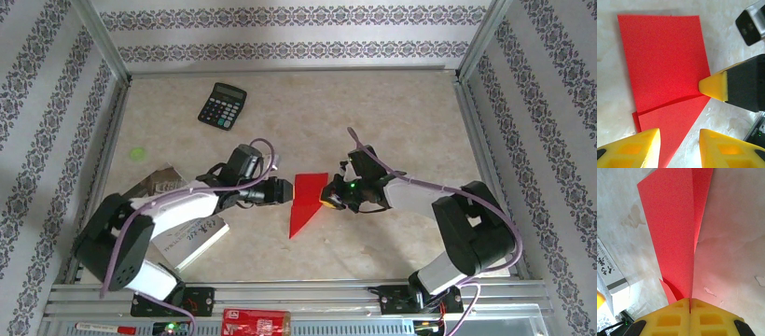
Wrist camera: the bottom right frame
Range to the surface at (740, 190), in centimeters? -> 7.5 cm.
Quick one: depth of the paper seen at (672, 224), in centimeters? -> 11.8 cm.
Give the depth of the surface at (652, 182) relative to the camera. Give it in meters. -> 0.119 m.
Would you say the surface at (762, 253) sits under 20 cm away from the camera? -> Yes.
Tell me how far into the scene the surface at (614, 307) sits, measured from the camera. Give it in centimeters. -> 34.5 cm.
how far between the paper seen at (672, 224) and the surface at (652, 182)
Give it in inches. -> 1.6 in.
